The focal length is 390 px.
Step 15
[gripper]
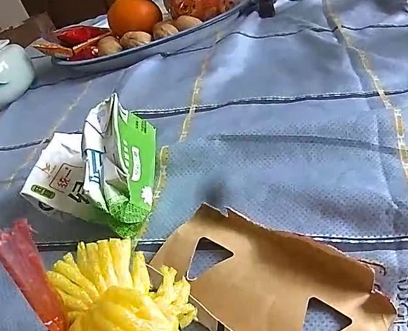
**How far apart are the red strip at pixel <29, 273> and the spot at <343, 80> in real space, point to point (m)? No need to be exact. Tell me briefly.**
0.29 m

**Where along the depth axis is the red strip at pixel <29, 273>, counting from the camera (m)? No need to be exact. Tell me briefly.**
The camera is 0.09 m from the red strip at pixel <29, 273>.

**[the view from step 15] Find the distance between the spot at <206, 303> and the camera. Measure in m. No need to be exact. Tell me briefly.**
Roughly 0.16 m from the viewpoint.

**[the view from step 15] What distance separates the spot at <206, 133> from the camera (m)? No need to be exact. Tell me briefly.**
Looks like 0.28 m.

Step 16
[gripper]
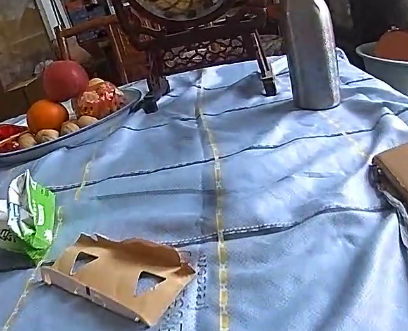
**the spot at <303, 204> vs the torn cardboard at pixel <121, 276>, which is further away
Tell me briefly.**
My answer is the spot at <303, 204>.

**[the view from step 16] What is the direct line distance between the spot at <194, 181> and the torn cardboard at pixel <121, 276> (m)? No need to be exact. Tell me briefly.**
approx 0.15 m

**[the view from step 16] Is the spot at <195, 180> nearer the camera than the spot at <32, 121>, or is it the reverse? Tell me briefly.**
The spot at <195, 180> sits closer.

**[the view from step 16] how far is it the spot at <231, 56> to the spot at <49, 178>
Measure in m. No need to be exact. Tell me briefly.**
Best guess: 0.38 m.

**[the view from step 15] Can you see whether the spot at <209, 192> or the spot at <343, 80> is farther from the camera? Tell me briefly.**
My answer is the spot at <343, 80>.

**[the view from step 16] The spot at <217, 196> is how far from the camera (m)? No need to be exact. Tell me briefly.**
The depth is 0.35 m.

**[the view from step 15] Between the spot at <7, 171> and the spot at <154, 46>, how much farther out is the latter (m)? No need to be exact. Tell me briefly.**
By about 0.12 m.

